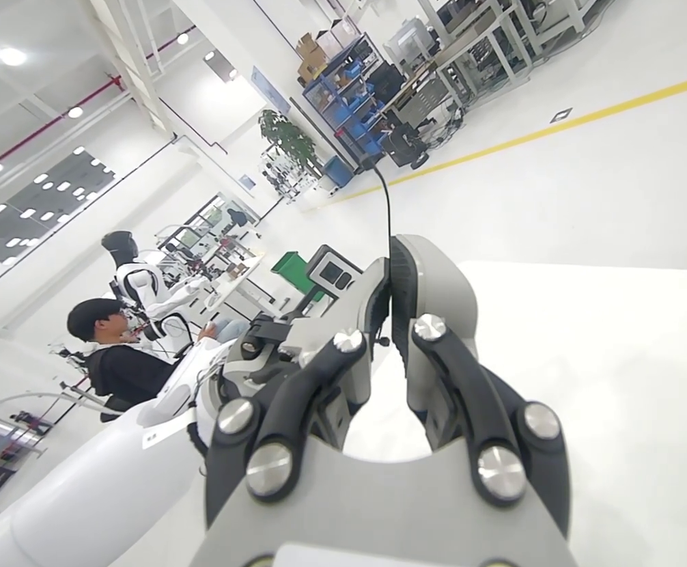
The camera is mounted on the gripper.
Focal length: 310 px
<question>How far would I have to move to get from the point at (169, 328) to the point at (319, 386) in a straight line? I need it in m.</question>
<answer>2.88 metres</answer>
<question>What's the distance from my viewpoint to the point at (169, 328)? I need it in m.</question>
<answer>2.63 metres</answer>
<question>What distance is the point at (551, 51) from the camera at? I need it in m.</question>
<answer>2.68 metres</answer>
